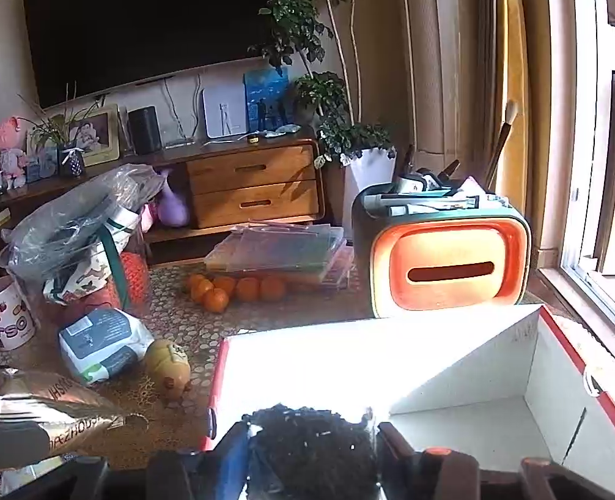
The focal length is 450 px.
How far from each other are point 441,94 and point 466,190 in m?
1.24

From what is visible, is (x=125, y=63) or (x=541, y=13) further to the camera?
(x=125, y=63)

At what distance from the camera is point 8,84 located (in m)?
1.85

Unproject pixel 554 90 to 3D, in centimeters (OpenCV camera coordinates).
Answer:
(82.9, -57.9, 133.7)

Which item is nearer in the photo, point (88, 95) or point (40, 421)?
point (40, 421)

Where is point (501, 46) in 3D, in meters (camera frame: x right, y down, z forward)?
(0.648, -0.721, 1.356)

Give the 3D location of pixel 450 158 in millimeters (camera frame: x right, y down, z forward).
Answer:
(544, -365, 1686)

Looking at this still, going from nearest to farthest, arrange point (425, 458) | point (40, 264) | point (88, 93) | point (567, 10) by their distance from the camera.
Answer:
1. point (425, 458)
2. point (40, 264)
3. point (567, 10)
4. point (88, 93)

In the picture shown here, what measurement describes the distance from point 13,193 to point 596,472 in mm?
2413

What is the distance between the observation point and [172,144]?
202.5 centimetres

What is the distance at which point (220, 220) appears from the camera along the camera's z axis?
6.119 ft

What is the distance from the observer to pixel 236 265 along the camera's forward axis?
25.25 inches

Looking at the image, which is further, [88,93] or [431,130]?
[88,93]

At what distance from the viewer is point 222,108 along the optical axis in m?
2.02

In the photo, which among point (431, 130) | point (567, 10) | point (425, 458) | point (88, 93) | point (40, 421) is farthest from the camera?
point (88, 93)

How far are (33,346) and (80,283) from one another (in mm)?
158

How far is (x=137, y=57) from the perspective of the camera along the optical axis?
181.4 cm

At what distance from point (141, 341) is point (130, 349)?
0.02 metres

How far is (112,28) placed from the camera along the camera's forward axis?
68.64 inches

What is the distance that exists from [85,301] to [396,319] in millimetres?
424

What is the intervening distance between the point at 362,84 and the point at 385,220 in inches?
59.47

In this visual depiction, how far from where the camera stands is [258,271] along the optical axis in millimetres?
636

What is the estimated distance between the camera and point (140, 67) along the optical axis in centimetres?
183.4
